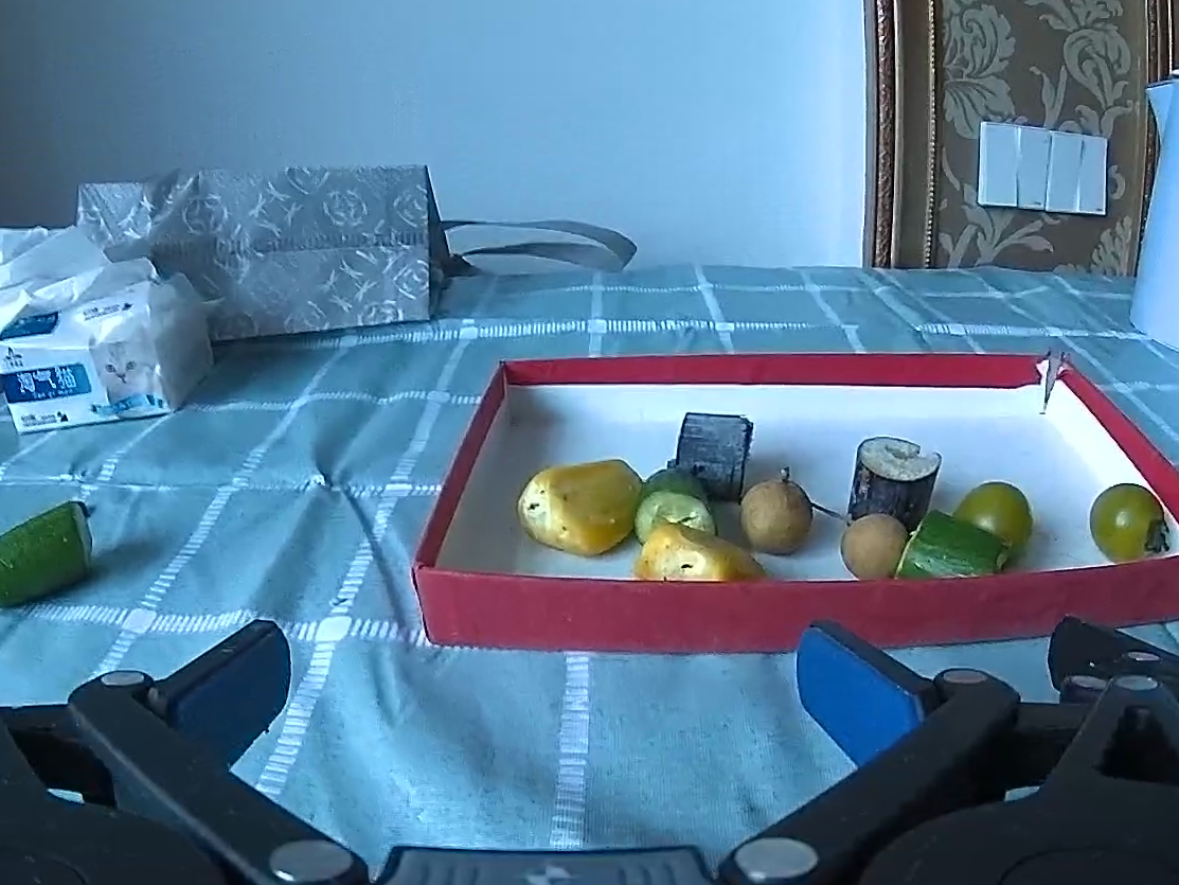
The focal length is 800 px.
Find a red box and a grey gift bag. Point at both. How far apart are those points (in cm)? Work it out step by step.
Red box: at (486, 581), depth ≈ 25.2 cm
Grey gift bag: at (291, 250), depth ≈ 56.3 cm
Offset in the image plane ≈ 25.3 cm
Depth offset = 56.3 - 25.2 = 31.1 cm
Distance = sqrt(offset in the image plane^2 + depth offset^2) = sqrt(25.3^2 + 31.1^2) = 40.1 cm
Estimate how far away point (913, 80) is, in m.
0.672
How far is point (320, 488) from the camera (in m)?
0.372
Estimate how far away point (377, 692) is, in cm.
25.0
